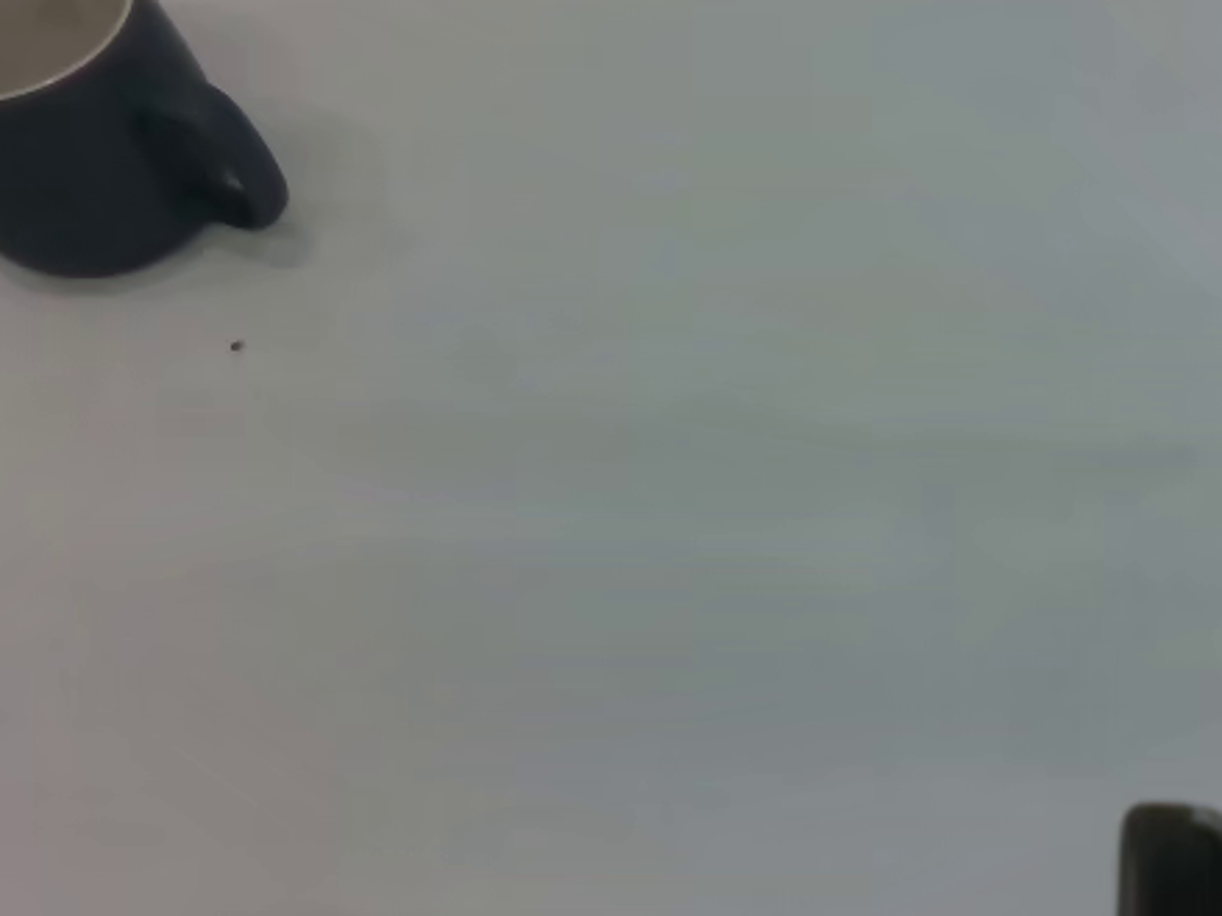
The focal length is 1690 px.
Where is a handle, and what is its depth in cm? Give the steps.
Position in the image: (224, 168)
Opposite edges: (176, 101), (259, 226)
Apparent size = sqrt((259 - 176)^2 + (226 - 101)^2) = 150 px
Physical size ≈ 5.1 cm
Depth = focal length * physical size / apparent size = 1690 * 5.1 / 150 = 57.5 cm
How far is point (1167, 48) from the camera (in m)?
0.64
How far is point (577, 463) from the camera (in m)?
0.55
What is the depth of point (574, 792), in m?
0.49
